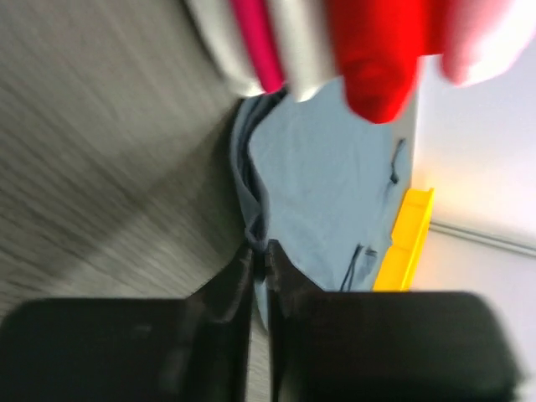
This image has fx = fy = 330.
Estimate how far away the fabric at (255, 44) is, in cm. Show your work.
Physical span ≈ 1.1 cm
Edges: (246, 48), (273, 39)
Apparent span = √((273 − 246)² + (48 − 39)²) = 28 px
Distance = focal length × physical span ÷ apparent span = 330 × 1.1 ÷ 28 = 13.0 cm
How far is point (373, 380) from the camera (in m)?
0.029
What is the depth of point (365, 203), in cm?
49.5
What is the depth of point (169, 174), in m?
0.152
